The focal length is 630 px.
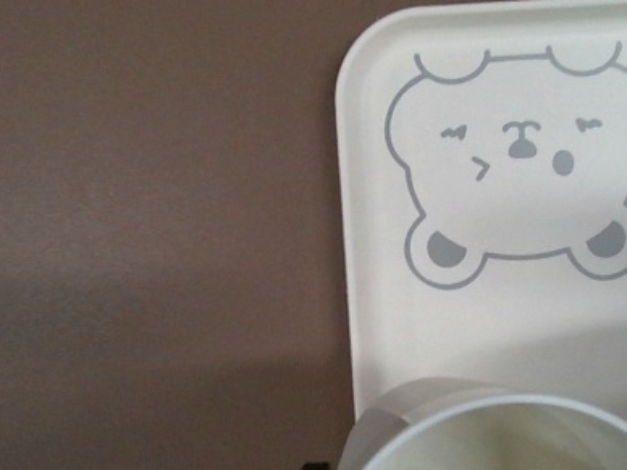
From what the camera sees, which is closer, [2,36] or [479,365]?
[479,365]

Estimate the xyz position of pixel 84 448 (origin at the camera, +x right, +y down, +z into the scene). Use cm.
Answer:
(-9.3, 8.8, 25.9)

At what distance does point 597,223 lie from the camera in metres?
0.234

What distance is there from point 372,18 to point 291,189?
73 millimetres

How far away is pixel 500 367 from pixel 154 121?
0.166 m

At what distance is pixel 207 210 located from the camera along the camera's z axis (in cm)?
25.4

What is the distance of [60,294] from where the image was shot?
0.855 feet

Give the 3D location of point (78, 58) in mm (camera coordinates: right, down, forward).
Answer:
(-91, -68, 260)

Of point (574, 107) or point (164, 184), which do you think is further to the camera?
point (164, 184)

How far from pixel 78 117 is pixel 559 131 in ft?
0.617

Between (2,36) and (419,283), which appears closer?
(419,283)

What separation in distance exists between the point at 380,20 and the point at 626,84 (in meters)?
0.097

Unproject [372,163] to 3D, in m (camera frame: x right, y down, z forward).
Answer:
(0.023, -0.027, 0.243)

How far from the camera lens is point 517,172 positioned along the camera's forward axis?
238mm

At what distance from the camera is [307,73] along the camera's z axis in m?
0.249

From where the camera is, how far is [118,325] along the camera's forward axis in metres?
0.258

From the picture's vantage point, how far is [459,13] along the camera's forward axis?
23.4 centimetres

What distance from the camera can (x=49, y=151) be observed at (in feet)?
0.857

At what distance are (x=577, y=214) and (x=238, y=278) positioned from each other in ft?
0.443

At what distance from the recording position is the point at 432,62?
0.790 feet

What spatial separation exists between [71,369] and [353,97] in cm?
15.6
